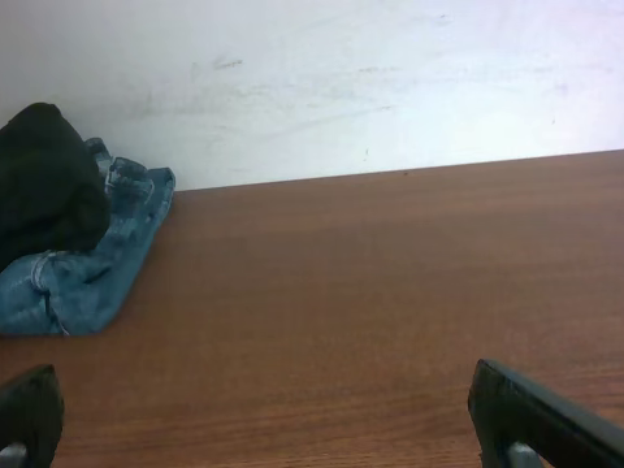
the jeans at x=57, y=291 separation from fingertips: 30.0 cm
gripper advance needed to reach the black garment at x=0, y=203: 28.5 cm
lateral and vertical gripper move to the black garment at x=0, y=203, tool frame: left 24.6 cm; down 7.0 cm
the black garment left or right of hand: left
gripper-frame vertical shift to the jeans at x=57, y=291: down 12.0 cm
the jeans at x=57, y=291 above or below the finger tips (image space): above
